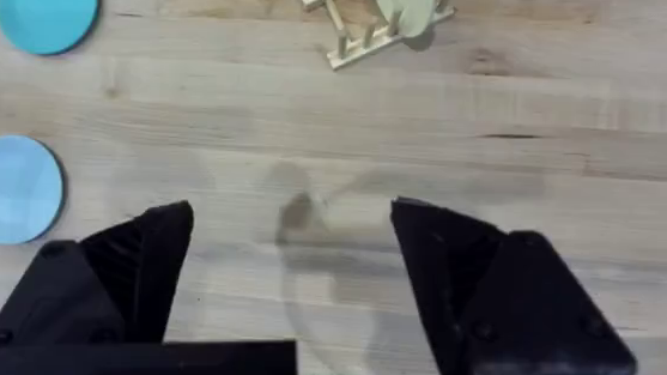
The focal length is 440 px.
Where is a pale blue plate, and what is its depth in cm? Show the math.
Position in the image: (11, 189)
Endpoints: (11, 135), (11, 243)
Size in pixels = 243 - 135 = 108 px
True size ≈ 11.4 cm
Depth = focal length × true size / size in pixels = 440 × 11.4 / 108 = 46.4 cm
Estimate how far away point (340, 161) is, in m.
0.435
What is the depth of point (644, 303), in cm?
40.2
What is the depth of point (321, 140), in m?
0.437
